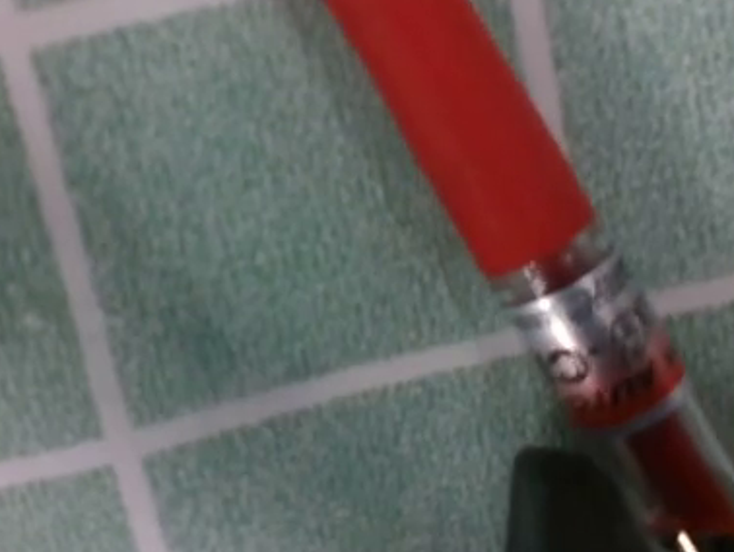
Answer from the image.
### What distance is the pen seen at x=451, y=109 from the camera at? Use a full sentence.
The pen seen at x=451, y=109 sits 99 mm from the camera.

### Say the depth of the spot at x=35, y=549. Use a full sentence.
The spot at x=35, y=549 is at a depth of 107 mm.

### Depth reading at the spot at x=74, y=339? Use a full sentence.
From where the picture was taken, the spot at x=74, y=339 is about 105 mm away.

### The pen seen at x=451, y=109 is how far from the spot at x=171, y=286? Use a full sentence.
The spot at x=171, y=286 and the pen seen at x=451, y=109 sit about 29 mm from each other.

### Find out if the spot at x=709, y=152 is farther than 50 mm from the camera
Yes.

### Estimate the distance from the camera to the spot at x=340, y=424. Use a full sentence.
The distance from the camera to the spot at x=340, y=424 is 108 mm.

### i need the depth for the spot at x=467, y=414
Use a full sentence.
The camera is separated from the spot at x=467, y=414 by 110 mm.

